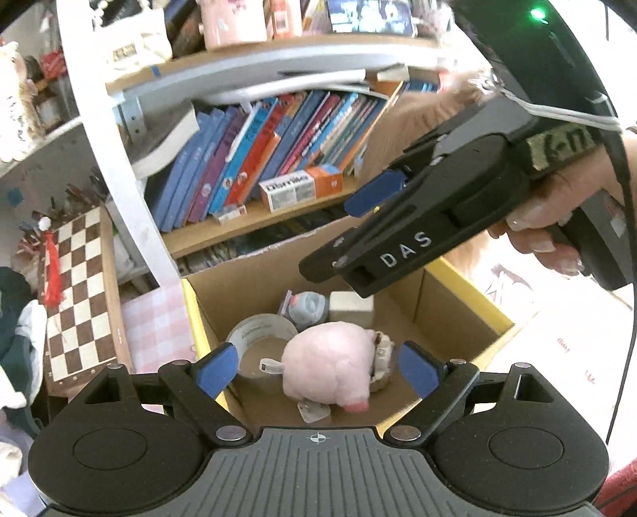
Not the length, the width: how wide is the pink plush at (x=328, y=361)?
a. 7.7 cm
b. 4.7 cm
a
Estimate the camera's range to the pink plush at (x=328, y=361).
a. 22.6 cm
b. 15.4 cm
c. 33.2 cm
a
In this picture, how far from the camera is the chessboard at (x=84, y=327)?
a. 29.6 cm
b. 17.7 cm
a
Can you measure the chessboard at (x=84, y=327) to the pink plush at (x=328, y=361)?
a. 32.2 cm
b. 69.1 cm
a
